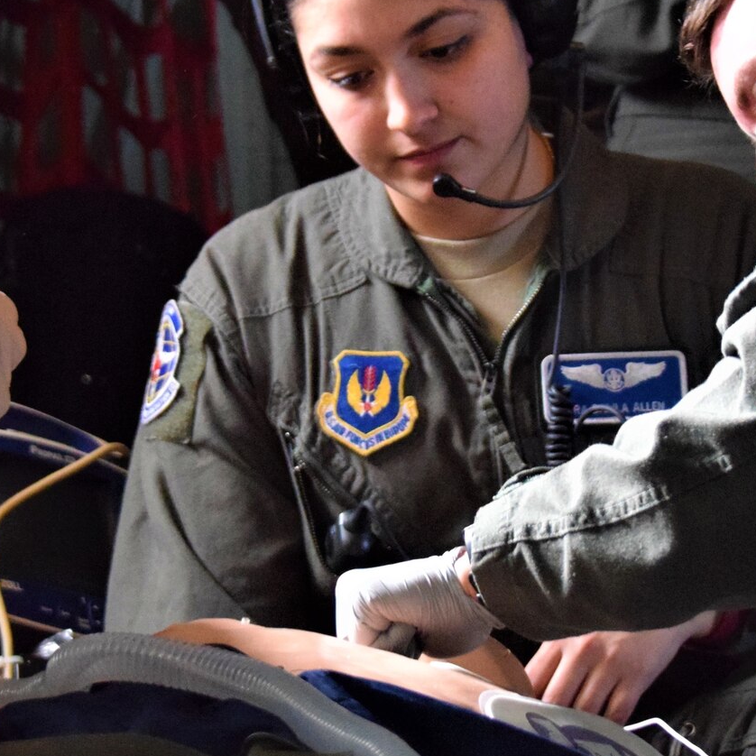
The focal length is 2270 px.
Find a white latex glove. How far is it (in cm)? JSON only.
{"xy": [410, 607], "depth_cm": 132.4}
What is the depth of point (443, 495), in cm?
143.9
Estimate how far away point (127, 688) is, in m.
1.239
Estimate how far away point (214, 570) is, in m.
1.441
